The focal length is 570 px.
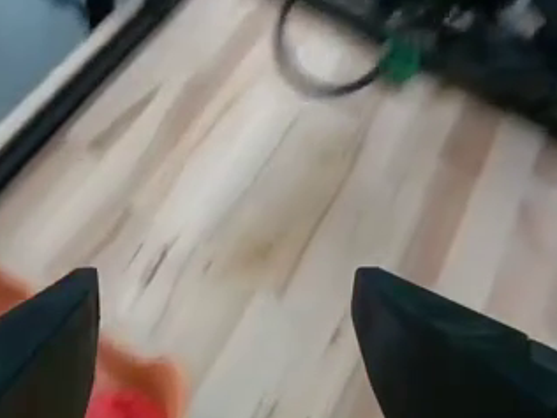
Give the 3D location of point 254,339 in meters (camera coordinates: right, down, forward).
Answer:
(-0.021, 0.104, 0.463)

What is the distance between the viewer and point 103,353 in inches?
15.40

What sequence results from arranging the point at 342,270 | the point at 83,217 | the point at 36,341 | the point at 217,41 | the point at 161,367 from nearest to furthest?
the point at 36,341
the point at 161,367
the point at 83,217
the point at 342,270
the point at 217,41

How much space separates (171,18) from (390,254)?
32.7 centimetres

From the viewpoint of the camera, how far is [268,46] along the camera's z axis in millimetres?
613

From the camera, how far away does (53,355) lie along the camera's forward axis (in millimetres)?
73

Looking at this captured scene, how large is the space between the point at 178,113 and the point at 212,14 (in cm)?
14.0

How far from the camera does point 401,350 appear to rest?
0.294 feet

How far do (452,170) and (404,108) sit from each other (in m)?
0.08

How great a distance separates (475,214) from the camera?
583mm

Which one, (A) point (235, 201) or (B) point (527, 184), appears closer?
(A) point (235, 201)

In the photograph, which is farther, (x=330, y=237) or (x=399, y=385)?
(x=330, y=237)

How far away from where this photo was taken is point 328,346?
47.9cm

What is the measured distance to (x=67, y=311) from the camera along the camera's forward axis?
81 millimetres

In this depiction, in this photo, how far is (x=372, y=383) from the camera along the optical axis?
0.10 meters

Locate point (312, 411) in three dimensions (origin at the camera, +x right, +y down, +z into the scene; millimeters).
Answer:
(24, 155, 450)

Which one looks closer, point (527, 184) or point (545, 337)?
point (545, 337)

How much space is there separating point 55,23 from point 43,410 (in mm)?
1728

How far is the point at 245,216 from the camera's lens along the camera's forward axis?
51.2 cm

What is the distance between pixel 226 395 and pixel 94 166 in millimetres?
225

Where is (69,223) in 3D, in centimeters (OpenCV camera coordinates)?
(-17.6, 1.2, 46.0)

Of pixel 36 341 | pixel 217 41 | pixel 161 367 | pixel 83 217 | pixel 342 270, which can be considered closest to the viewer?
pixel 36 341

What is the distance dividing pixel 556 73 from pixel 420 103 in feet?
0.42
